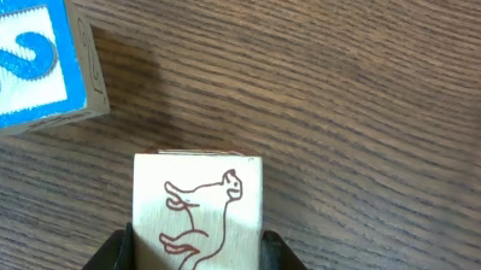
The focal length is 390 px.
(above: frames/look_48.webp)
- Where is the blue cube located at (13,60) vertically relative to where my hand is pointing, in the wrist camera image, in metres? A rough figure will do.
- up: 0.04 m
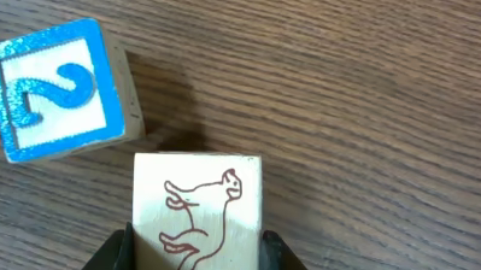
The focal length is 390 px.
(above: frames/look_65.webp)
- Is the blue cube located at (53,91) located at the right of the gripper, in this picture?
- no
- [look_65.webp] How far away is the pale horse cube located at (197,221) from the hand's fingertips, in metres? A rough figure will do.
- ~0.01 m
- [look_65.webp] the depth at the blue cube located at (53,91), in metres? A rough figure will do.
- ~0.09 m
